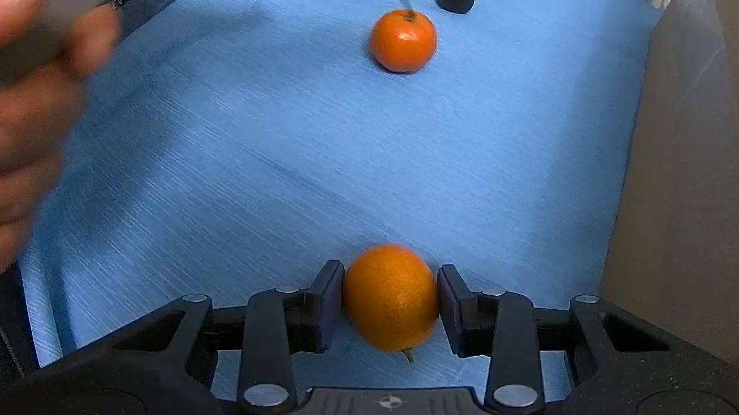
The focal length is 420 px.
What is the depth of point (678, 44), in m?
0.219
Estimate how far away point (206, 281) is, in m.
0.164
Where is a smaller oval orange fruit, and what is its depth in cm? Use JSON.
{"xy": [403, 35], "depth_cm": 22.1}
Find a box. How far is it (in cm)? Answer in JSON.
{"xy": [727, 247], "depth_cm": 9.7}
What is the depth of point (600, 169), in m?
0.222
